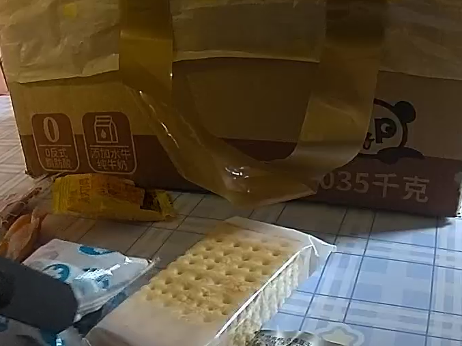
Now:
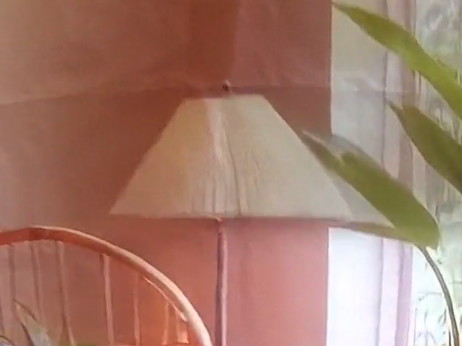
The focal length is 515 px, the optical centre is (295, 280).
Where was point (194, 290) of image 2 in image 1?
out of view
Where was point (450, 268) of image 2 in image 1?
out of view
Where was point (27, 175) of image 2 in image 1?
out of view
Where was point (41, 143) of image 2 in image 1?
out of view
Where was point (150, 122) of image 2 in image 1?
out of view
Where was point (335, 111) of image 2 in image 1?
out of view
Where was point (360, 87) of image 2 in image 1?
out of view
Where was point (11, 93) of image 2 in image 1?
out of view
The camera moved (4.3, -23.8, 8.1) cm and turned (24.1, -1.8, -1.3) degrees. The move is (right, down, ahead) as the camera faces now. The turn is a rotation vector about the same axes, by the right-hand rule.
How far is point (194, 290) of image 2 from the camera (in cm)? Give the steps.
In image 1: out of view, so can't triangulate
Estimated depth ≈ 50.9 cm
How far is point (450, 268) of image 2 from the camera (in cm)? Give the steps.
In image 1: out of view, so can't triangulate
Estimated depth ≈ 49.7 cm
